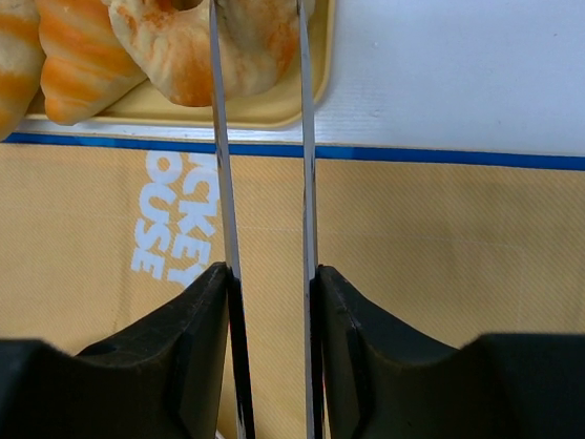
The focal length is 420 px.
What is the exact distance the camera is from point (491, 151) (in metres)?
0.23

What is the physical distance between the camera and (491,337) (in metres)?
0.03

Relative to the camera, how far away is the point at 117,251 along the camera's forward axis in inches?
10.72

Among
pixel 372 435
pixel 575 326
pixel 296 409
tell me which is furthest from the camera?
pixel 296 409

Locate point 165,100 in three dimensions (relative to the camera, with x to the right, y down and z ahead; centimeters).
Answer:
(-7.9, -7.4, 25.3)

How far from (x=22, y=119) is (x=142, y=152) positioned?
8.1cm

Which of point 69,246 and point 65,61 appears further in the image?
point 69,246

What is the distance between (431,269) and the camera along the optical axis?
0.24 m

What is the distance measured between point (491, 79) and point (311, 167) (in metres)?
0.11

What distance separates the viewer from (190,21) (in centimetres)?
19.7

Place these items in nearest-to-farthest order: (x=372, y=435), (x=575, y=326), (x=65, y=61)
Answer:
(x=372, y=435), (x=65, y=61), (x=575, y=326)

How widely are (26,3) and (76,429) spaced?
27.0 cm

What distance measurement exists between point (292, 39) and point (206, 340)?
161mm

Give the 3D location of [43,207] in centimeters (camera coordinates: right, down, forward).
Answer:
(-17.2, -0.8, 27.6)

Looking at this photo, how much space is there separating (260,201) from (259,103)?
5.9cm

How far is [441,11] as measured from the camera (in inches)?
8.95

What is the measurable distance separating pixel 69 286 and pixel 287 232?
0.16 meters

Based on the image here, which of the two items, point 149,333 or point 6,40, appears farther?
point 6,40

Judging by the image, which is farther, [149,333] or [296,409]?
[296,409]

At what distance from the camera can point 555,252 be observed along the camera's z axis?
235 mm

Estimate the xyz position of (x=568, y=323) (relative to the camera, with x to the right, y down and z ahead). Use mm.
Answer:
(155, 59, 239)

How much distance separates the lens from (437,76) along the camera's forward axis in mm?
232

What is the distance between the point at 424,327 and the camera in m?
0.25
